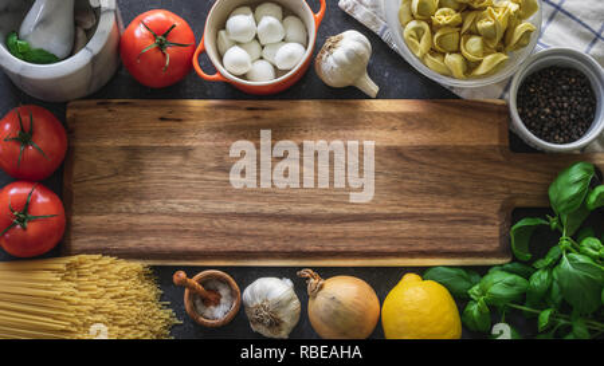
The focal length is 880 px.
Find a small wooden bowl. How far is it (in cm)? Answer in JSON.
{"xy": [192, 296], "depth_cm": 83.6}
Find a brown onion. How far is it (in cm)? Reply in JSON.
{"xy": [341, 306], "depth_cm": 80.5}
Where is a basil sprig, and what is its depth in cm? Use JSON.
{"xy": [28, 51], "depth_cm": 80.6}
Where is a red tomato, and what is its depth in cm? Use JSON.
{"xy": [157, 48], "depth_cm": 81.7}
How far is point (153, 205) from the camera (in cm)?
84.7
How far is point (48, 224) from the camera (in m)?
0.809
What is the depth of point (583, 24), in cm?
86.8
